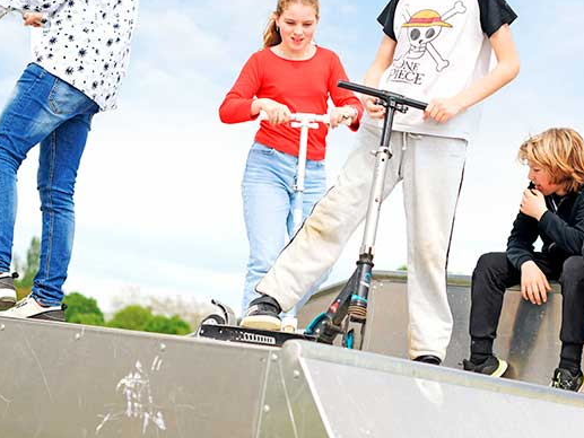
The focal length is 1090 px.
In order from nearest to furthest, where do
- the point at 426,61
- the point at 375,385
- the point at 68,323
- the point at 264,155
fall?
the point at 375,385 → the point at 68,323 → the point at 426,61 → the point at 264,155

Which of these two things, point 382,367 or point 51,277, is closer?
point 382,367

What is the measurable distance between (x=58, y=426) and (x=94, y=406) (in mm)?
147

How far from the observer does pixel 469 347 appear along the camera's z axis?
209 inches

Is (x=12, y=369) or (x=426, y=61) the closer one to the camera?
(x=12, y=369)

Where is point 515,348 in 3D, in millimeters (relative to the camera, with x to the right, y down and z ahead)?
(1025, 592, 4999)

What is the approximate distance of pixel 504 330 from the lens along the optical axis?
5083mm

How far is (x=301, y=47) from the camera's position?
4923 millimetres

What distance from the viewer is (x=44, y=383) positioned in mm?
2823

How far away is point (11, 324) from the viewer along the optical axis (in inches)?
117

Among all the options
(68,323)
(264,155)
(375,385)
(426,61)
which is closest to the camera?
(375,385)

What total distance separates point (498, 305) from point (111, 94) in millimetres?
1944

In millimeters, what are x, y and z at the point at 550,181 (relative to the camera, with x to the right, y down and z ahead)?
(1142, -167, 4800)

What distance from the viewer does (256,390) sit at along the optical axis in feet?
7.48

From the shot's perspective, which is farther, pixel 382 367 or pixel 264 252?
pixel 264 252

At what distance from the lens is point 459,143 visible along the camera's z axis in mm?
3926

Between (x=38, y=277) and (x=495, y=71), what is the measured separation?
191 cm

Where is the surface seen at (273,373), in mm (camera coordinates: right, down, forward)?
(-37, 317, 2243)

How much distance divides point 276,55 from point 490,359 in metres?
1.65

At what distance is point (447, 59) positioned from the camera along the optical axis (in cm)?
393

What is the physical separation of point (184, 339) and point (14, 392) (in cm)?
70

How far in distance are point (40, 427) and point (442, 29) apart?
2070 mm

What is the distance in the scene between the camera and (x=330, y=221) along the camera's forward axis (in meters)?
3.85
